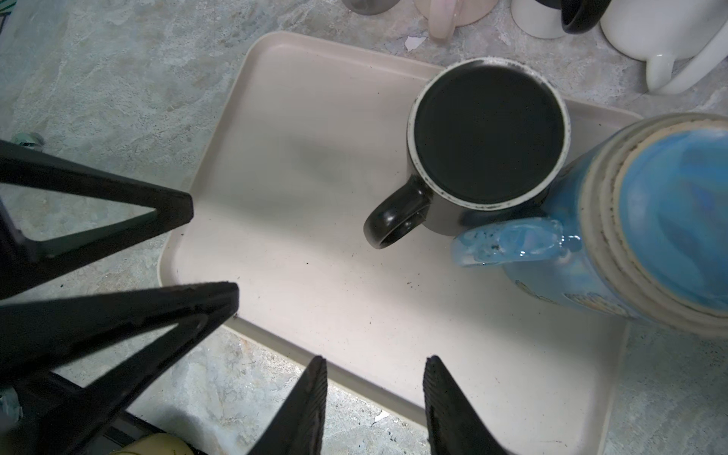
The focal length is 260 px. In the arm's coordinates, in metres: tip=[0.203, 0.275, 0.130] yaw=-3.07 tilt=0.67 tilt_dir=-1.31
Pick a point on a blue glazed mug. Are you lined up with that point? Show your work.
Blue glazed mug: at (625, 248)
Spot straight below the gripper: (393, 320)
Error right in the image ≈ 0.098 m
Error up in the image ≈ 0.043 m
Image right, in the arm's axes = (cos(yaw), sin(yaw)) = (cos(-3.07), sin(-3.07)) = (-0.997, -0.072)
Image up, in the arm's axes = (-sin(yaw), cos(yaw)) = (0.072, -0.997)
Move = error right × image right + error up × image up = 0.098 × (-0.997, -0.072) + 0.043 × (0.072, -0.997) = (-0.095, -0.050) m
Target = tip + move = (0.203, 0.275) + (-0.095, -0.050) = (0.108, 0.225) m
Distance to move = √((-0.095)² + (-0.050)²) = 0.107 m
Lined up (within 0.02 m)? 0.107 ≥ 0.02, so no
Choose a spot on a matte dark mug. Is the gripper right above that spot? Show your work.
Matte dark mug: at (489, 125)
Spot straight below the gripper: (393, 320)
Error right in the image ≈ 0.058 m
Error up in the image ≈ 0.107 m
Image right, in the arm's axes = (cos(yaw), sin(yaw)) = (cos(-3.07), sin(-3.07)) = (-0.997, -0.072)
Image up, in the arm's axes = (-sin(yaw), cos(yaw)) = (0.072, -0.997)
Move = error right × image right + error up × image up = 0.058 × (-0.997, -0.072) + 0.107 × (0.072, -0.997) = (-0.050, -0.111) m
Target = tip + move = (0.203, 0.275) + (-0.050, -0.111) = (0.153, 0.164) m
Distance to move = √((-0.050)² + (-0.111)²) = 0.122 m
Lined up (within 0.02 m)? 0.122 ≥ 0.02, so no
